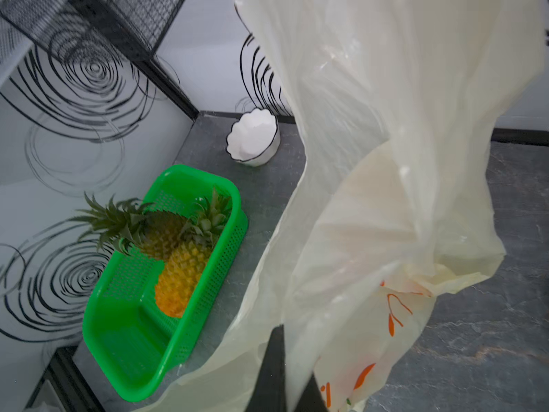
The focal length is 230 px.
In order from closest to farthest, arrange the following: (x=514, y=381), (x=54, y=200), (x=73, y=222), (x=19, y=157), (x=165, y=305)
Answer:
(x=514, y=381) < (x=165, y=305) < (x=19, y=157) < (x=54, y=200) < (x=73, y=222)

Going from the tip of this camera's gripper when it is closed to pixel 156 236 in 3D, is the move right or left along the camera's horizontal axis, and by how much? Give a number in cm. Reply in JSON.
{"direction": "left", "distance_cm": 22.8}

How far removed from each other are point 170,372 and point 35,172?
50.2 cm

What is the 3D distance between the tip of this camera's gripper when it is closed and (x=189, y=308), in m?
0.336

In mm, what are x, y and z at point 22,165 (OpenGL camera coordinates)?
(-539, 82, -519)

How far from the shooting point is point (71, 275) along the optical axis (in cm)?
63.2

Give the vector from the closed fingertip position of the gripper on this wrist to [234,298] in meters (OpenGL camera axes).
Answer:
(-0.083, -0.122, -0.368)

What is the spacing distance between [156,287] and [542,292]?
576 mm

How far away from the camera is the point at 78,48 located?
0.546 metres

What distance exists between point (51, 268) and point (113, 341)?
28.6cm

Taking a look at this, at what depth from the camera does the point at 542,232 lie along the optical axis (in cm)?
29.4

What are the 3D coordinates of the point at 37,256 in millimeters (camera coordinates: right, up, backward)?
(-559, -112, -571)

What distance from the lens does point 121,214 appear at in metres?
0.418

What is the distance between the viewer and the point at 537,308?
27.2 cm

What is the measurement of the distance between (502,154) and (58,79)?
0.878 metres

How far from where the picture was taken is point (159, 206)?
0.545 metres

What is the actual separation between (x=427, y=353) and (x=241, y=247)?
35.5 cm

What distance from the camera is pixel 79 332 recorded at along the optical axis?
2.221 feet

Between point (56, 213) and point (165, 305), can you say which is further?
point (56, 213)

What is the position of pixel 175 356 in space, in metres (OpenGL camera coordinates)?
(-0.168, -0.239, -0.402)

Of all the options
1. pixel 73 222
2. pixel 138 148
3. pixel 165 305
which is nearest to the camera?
pixel 165 305

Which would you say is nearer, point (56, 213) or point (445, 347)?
point (445, 347)

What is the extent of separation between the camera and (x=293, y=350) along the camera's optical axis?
0.251ft

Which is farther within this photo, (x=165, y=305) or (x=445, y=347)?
(x=165, y=305)

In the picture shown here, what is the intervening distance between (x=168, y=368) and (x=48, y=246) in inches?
17.39

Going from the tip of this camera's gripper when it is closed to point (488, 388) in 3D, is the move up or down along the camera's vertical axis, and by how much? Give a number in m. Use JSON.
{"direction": "down", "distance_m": 0.157}

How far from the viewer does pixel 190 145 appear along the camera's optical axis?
2.315 ft
